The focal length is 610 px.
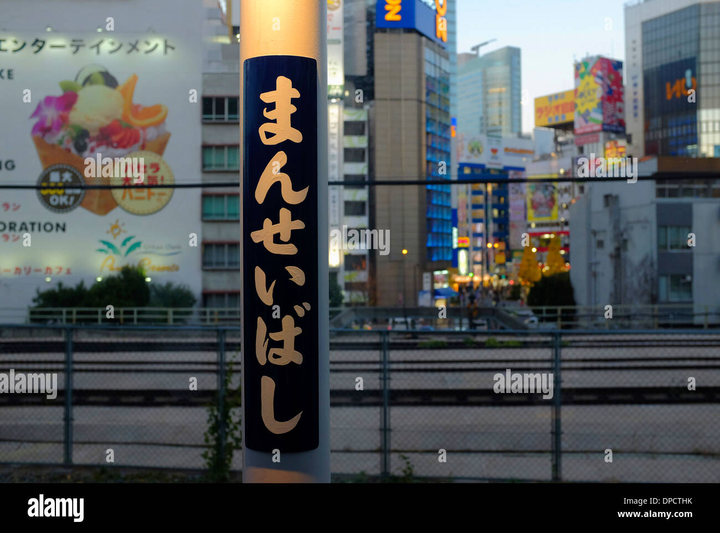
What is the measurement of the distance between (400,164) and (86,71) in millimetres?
28187

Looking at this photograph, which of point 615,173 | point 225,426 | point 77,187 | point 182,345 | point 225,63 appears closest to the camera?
point 77,187

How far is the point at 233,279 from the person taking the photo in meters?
42.5

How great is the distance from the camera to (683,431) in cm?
1045

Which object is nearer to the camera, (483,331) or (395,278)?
(483,331)

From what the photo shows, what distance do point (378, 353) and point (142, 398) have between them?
8.27m

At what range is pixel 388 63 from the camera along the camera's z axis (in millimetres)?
57969

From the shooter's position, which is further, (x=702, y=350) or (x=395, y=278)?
(x=395, y=278)

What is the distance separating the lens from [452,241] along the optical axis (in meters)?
71.2

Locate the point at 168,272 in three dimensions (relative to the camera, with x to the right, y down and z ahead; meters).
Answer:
(-13.40, 0.43, 42.38)

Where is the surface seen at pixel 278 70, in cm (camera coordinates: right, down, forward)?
(-37, -88, 271)

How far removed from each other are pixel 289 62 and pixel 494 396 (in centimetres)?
1163

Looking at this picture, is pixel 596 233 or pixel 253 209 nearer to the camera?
pixel 253 209

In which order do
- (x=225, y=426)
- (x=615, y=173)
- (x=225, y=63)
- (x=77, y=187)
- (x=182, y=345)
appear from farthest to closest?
(x=615, y=173) → (x=225, y=63) → (x=182, y=345) → (x=225, y=426) → (x=77, y=187)

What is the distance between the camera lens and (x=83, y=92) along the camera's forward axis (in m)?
42.5

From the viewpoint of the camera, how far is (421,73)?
196ft

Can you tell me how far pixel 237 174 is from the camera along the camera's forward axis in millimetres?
44844

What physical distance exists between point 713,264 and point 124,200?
40001 millimetres

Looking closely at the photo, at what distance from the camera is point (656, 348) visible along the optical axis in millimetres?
21750

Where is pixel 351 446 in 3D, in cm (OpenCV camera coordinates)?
(-13, 283, 947)

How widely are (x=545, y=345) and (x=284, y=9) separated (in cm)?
2341

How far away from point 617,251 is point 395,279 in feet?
63.5

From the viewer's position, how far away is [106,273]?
132 feet
